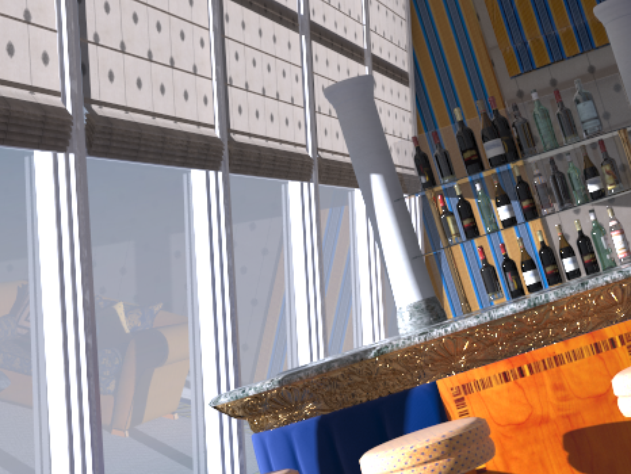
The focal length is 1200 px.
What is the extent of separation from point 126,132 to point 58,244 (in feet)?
2.11

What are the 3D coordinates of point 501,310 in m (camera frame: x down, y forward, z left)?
(0.24, 3.79, -0.59)

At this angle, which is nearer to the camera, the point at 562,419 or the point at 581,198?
the point at 562,419

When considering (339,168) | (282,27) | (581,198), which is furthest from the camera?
(339,168)

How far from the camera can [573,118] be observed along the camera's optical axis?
5.19 meters

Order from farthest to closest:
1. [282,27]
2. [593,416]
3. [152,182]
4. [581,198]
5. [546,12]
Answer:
[152,182] > [546,12] > [282,27] > [581,198] > [593,416]

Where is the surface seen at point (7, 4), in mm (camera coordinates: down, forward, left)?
(-852, 4619, 1116)

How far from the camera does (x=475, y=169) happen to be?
16.7 feet

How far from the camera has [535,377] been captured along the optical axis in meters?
3.83

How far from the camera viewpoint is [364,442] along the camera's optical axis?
156 inches

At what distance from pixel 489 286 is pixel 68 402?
69.6 inches

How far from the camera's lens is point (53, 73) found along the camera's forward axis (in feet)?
16.1

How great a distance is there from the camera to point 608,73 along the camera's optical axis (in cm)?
1020

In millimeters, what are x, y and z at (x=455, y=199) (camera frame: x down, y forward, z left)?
(-163, 5243, -613)

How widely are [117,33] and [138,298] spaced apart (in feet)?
72.2

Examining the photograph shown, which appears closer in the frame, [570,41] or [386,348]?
[386,348]

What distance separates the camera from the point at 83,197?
196 inches

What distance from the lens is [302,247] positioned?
7.82 meters

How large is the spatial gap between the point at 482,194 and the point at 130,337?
878 inches

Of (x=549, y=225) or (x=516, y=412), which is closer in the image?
(x=516, y=412)

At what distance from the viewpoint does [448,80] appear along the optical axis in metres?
10.6

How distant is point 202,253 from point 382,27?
7.84 ft

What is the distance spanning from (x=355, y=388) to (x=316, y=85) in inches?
172
